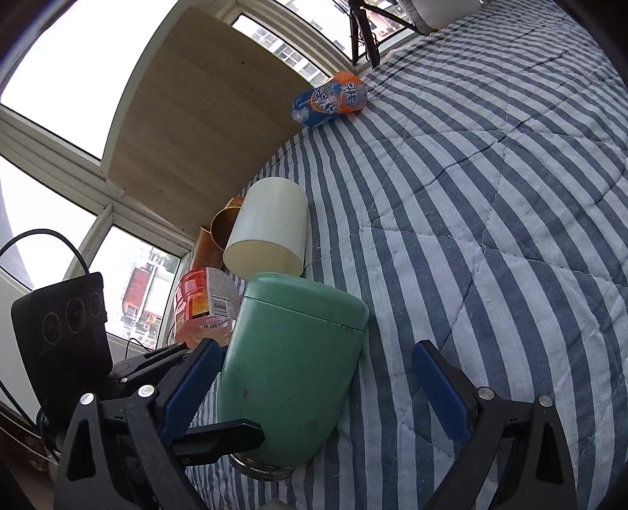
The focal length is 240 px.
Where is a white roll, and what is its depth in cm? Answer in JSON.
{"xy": [267, 239], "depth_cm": 18.9}
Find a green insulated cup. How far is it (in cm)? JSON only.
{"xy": [297, 339], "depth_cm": 11.3}
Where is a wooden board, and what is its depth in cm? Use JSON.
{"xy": [208, 115], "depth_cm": 40.7}
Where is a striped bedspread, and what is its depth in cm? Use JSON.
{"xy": [470, 204], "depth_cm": 12.5}
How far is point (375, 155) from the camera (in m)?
0.220
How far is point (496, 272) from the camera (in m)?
0.100
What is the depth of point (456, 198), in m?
0.135
